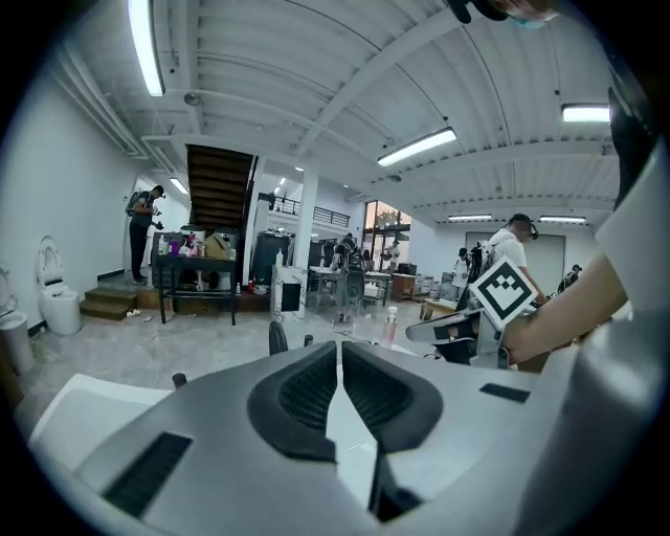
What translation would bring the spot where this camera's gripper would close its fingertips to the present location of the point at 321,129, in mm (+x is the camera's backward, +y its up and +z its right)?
(-1539, 1829, -174)

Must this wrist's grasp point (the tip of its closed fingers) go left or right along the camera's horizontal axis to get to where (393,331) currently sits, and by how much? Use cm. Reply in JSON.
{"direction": "right", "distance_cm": 26.8}

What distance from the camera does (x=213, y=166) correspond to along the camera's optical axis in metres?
2.255

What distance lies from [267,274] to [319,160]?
2.299m

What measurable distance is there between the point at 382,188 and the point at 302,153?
6.987 feet

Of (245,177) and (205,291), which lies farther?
(245,177)

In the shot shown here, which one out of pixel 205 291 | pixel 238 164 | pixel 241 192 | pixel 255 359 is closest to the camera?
pixel 255 359

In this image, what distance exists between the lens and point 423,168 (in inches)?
91.29

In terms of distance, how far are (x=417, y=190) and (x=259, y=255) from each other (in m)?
3.660

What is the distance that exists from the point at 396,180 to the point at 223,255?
2977mm

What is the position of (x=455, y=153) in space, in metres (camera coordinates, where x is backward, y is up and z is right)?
(-1.739, 1.734, 1.846)

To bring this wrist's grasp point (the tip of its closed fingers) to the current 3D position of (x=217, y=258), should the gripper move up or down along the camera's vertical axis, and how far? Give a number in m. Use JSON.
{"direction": "up", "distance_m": 0.177}

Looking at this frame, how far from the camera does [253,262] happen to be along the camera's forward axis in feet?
8.627

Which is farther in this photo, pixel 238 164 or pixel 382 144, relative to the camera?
pixel 238 164

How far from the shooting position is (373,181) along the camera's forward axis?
3.264 m

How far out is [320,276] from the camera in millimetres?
2626

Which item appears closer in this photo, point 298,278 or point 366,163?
point 298,278

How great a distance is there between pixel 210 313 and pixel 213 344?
84.8cm

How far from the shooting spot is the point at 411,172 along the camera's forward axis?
2527mm

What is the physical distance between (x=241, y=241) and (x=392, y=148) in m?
3.184

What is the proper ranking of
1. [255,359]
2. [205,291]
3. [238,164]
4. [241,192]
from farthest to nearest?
[241,192] > [238,164] > [205,291] > [255,359]

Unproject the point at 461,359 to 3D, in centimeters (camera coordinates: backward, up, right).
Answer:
(-17.8, -13.9, 18.9)

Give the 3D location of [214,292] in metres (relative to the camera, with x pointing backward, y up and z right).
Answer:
(-1.874, -0.361, -1.683)

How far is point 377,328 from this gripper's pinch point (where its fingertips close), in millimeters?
2480

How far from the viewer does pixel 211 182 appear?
98.54 inches

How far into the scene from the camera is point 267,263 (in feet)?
8.392

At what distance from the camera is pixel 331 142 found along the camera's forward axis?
2.129 meters
